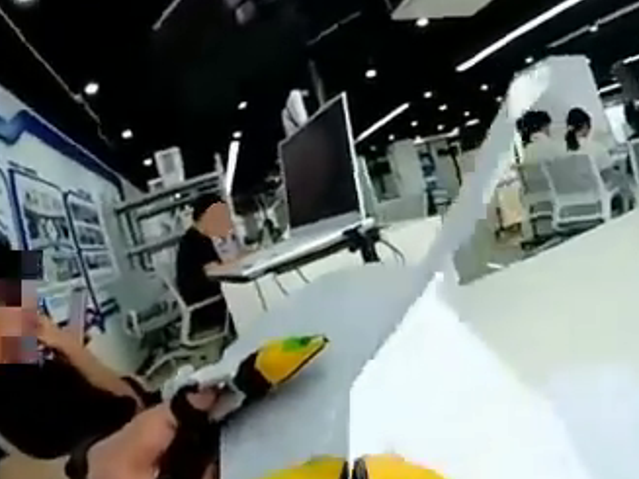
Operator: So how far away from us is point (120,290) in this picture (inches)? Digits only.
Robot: 143.5
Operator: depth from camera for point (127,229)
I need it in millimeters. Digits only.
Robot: 4865
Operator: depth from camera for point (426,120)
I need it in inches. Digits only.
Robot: 196.8
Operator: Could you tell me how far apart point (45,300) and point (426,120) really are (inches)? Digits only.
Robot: 180.8
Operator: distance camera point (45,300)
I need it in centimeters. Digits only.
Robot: 215.7
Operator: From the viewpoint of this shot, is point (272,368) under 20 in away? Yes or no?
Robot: yes
